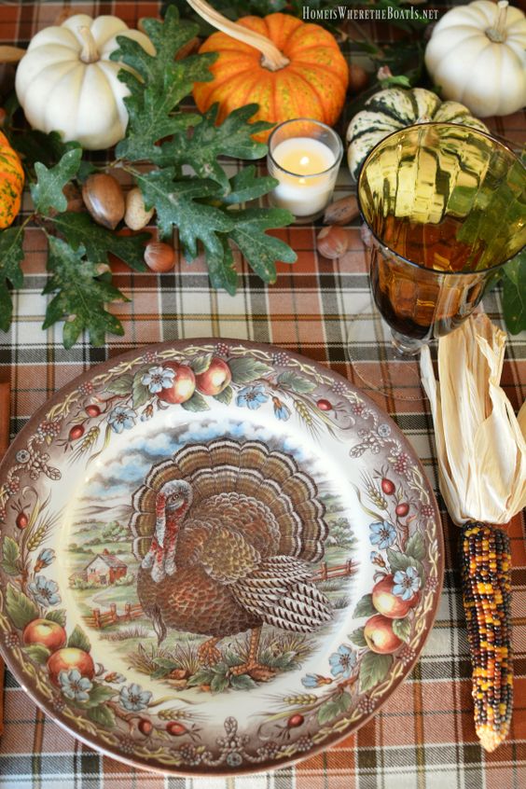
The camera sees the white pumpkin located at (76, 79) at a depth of 85.7 centimetres.
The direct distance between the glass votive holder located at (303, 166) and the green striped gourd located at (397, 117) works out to 7.6 centimetres.
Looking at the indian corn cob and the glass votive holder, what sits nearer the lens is the indian corn cob.
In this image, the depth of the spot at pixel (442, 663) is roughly 75.3 centimetres.
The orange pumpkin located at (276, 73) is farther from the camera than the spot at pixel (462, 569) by 13.7 centimetres.
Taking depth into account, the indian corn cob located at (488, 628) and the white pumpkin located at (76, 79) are 46.6 centimetres apart.
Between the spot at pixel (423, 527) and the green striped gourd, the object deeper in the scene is the green striped gourd.
